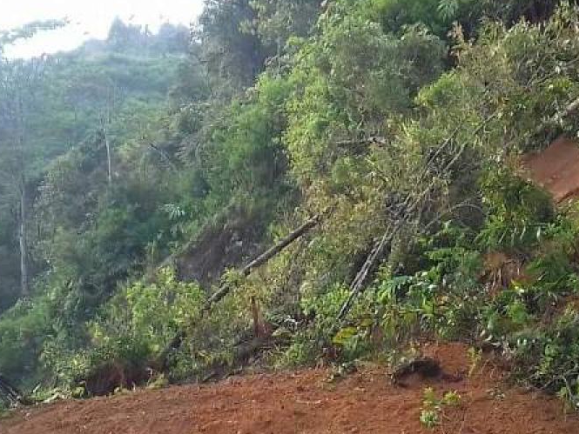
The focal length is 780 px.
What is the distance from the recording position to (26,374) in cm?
1688

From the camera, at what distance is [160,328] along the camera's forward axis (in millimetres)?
8681

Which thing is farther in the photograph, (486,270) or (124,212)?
(124,212)

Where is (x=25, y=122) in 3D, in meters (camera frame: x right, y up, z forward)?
(-8.59, 3.08, 25.43)

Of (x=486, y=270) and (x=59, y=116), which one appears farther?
(x=59, y=116)

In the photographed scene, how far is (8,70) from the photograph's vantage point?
27.0 meters

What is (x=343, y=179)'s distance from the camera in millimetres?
8622

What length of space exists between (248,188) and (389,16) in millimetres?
4780

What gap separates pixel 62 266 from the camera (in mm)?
18307

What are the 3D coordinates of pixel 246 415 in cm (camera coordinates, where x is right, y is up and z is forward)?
(-33, -153, 590)

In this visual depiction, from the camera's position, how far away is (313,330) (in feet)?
24.6

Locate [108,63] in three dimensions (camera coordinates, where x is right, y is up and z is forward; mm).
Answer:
(-8051, 6819, 34926)

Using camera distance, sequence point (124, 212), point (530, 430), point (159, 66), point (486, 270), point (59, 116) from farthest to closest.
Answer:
point (159, 66) > point (59, 116) > point (124, 212) > point (486, 270) > point (530, 430)

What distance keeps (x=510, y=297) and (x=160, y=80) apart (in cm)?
2879

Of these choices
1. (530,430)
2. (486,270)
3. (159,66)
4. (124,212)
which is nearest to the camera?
(530,430)

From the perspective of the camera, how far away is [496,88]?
25.6 feet

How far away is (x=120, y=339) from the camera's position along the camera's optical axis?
8.47m

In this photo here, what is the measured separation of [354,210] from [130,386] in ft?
10.0

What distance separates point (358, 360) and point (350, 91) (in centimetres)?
454

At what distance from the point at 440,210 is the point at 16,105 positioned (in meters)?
21.1

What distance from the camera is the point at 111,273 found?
57.8ft

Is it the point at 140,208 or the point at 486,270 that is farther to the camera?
the point at 140,208

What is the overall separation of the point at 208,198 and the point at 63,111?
11319 mm
